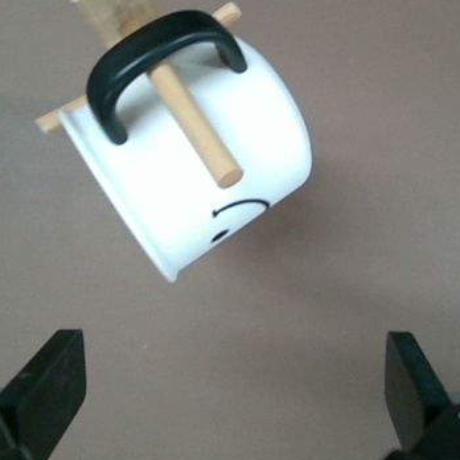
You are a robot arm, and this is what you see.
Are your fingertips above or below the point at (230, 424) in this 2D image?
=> Above
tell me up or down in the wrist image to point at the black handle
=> Up
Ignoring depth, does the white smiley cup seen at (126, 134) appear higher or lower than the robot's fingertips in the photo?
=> Higher
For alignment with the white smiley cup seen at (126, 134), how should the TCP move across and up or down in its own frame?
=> Left 46 mm / up 71 mm
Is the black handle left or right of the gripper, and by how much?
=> Left 22 mm
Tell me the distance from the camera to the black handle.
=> 184 mm
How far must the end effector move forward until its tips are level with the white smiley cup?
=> 47 mm
